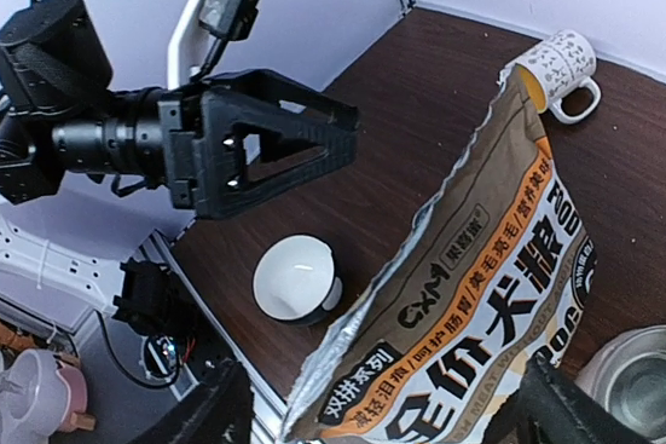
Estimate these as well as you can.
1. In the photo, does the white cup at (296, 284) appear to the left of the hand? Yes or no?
Yes
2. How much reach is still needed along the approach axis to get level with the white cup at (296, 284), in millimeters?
346 mm
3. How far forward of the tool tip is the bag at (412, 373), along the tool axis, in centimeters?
8.7 cm
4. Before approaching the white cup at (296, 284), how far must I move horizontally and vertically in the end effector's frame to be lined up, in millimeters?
Left: 108 mm; down: 263 mm
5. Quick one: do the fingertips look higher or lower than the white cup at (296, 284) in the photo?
Lower
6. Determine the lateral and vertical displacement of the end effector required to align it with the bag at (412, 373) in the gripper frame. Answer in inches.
Right: 0.7 in; down: 4.3 in
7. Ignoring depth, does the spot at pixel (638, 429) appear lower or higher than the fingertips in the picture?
Lower
